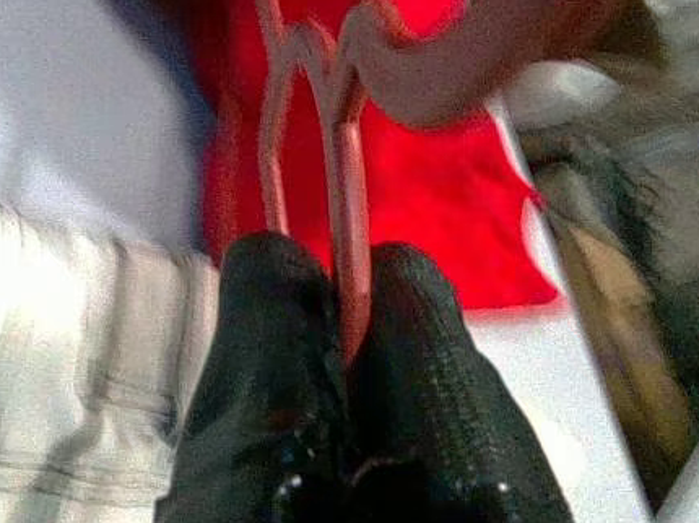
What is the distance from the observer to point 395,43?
6.4cm

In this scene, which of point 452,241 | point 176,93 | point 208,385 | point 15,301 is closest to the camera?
point 208,385

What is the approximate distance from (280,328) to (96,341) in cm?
12.2

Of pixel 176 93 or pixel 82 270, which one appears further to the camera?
pixel 176 93

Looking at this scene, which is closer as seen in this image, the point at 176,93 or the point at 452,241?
the point at 176,93

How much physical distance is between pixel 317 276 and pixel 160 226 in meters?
0.195

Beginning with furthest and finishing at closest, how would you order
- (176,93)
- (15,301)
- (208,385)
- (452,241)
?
(452,241) → (176,93) → (15,301) → (208,385)

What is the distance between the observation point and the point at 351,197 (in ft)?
0.278

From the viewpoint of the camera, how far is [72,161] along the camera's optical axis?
23.6cm

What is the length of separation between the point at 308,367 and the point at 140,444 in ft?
0.449

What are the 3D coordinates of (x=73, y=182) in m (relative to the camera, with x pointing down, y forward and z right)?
(-0.029, 0.234, -0.101)

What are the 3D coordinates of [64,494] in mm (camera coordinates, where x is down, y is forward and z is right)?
(59, 166, -72)

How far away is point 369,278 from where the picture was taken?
0.268 feet

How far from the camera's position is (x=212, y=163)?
0.293m

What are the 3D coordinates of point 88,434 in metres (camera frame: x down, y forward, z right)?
(0.045, 0.171, -0.068)

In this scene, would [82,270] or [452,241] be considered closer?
[82,270]

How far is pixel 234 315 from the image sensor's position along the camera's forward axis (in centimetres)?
7.4

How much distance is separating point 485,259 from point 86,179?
32.7cm

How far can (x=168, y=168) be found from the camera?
0.898ft

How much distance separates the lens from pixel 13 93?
22.4 centimetres

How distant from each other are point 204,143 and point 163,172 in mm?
32

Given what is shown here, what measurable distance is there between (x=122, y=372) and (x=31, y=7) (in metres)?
0.155

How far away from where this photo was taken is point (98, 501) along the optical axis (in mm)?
175
